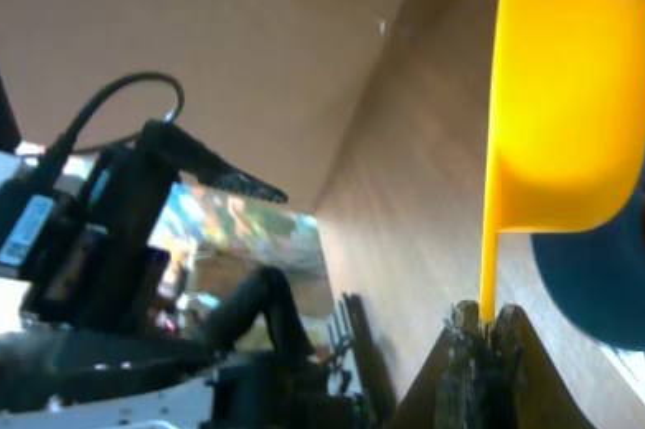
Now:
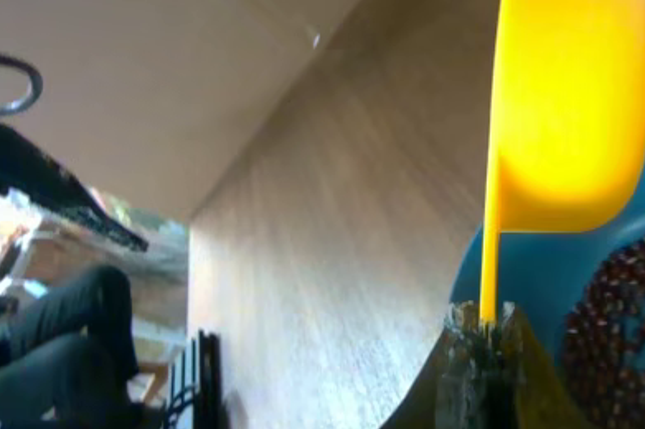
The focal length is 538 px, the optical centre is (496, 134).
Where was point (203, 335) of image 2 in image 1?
[347, 296]
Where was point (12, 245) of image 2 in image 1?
[181, 267]
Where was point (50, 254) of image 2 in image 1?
[210, 271]
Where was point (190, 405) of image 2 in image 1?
[349, 348]
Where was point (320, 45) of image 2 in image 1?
[387, 29]
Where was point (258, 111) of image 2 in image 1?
[348, 102]
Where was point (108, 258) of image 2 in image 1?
[256, 265]
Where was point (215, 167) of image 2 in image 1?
[324, 160]
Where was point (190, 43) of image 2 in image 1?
[278, 55]
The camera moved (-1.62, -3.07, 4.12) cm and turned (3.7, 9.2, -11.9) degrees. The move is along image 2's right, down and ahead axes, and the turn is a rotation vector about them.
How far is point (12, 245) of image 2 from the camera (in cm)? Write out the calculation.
Match in image 1: (181, 267)
Lens distortion: too large to triangulate
Depth by eye ~ 196.8 cm
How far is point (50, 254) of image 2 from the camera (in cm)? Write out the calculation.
Match in image 1: (210, 271)
Lens distortion: too large to triangulate
Depth by eye ~ 199.6 cm
